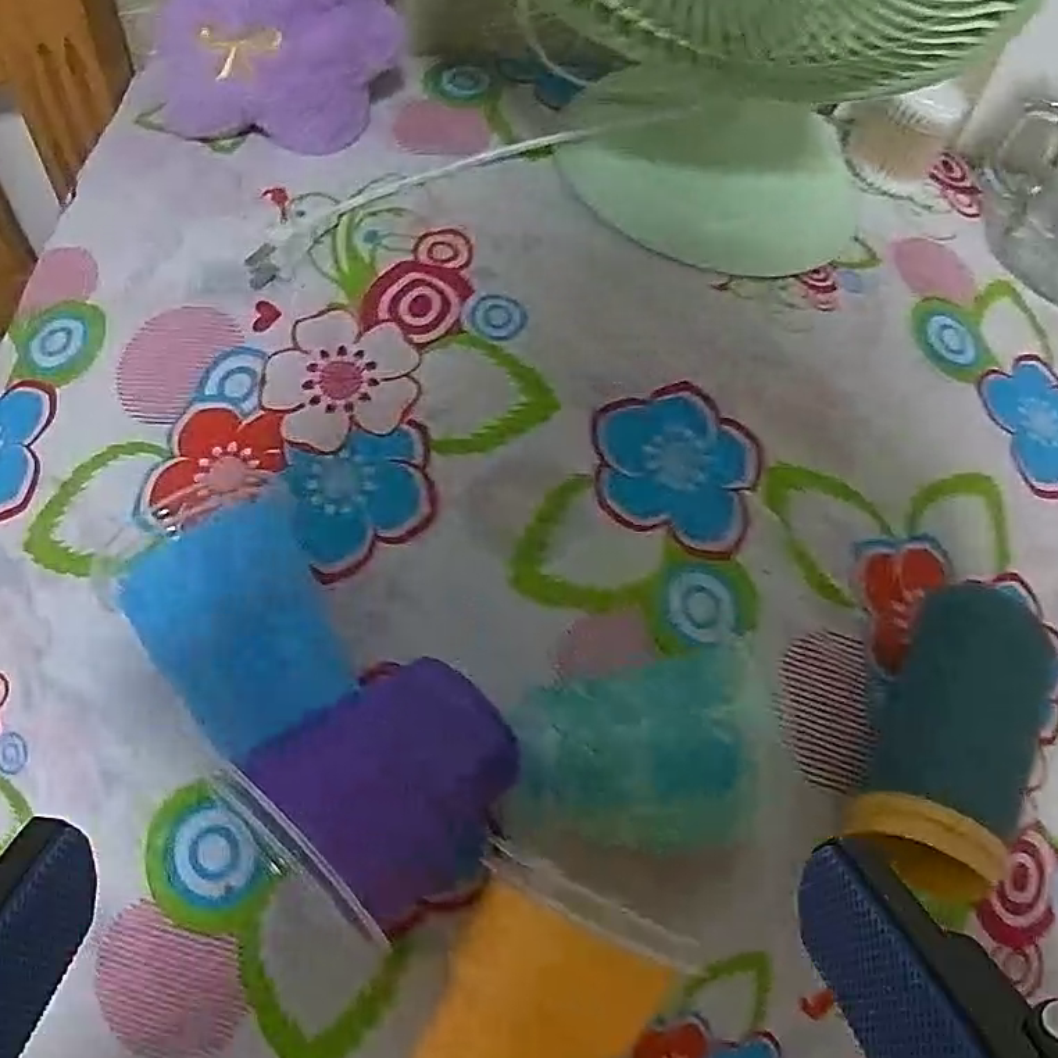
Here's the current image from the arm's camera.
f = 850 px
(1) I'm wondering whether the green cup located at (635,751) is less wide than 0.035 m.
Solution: No
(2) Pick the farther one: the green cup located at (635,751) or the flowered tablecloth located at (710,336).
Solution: flowered tablecloth
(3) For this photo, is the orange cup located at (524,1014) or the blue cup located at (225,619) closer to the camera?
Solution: orange cup
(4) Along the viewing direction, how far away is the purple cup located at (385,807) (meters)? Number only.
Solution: 0.235
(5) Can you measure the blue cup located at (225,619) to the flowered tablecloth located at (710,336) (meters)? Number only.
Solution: 0.259
